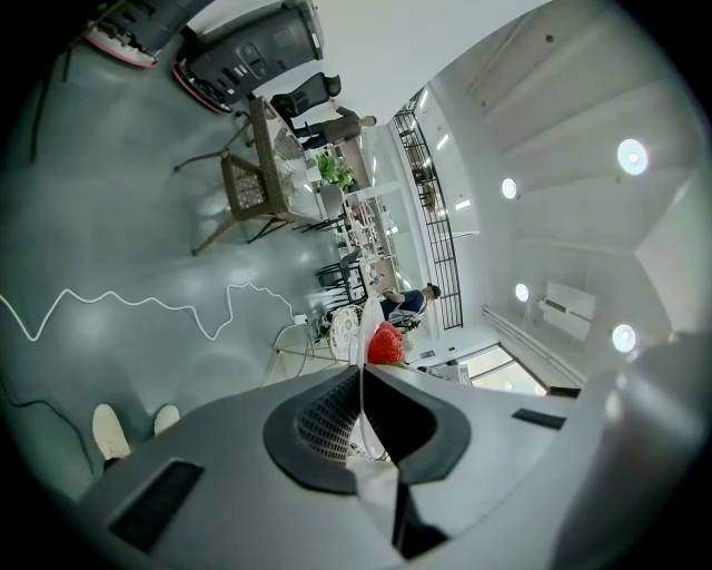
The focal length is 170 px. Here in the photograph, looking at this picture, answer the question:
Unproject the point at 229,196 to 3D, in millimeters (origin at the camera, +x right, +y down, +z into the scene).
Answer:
(-670, -458, 693)

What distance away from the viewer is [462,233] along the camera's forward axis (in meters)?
5.00

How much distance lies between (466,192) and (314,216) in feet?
19.69

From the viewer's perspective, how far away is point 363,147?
15.501 ft

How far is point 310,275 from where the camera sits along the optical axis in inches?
94.84

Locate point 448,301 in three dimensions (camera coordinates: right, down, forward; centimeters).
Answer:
(323.3, 60.8, 555.5)

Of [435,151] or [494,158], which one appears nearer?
[494,158]

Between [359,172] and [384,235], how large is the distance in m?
2.44

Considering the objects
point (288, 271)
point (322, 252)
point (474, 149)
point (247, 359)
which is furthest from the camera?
point (474, 149)

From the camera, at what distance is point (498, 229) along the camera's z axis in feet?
14.53

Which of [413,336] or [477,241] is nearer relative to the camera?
[477,241]

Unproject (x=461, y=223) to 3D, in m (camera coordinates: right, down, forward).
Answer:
(3.453, -2.048, 4.953)

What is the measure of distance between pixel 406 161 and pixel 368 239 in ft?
9.28

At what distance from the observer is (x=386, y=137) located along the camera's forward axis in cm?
446.1

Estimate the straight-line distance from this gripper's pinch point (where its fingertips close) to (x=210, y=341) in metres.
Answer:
1.01

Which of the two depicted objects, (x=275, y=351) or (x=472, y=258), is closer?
(x=275, y=351)

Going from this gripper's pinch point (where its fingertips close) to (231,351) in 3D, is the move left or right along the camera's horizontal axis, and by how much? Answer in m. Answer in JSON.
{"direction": "left", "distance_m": 0.748}

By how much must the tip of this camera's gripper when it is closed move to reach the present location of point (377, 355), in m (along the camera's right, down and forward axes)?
(0.007, 0.002, 0.014)

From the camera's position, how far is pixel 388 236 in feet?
17.50

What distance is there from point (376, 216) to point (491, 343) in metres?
5.88

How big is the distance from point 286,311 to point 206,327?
0.85 m

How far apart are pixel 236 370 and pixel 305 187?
46.31 inches

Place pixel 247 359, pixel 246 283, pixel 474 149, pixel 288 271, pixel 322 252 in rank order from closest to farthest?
pixel 247 359
pixel 246 283
pixel 288 271
pixel 322 252
pixel 474 149

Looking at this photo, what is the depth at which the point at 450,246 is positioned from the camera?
5105 mm

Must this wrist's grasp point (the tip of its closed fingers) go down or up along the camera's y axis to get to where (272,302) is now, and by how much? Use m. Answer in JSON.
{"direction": "down", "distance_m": 0.104}

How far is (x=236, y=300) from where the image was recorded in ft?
3.17

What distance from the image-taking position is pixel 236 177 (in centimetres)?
74.6
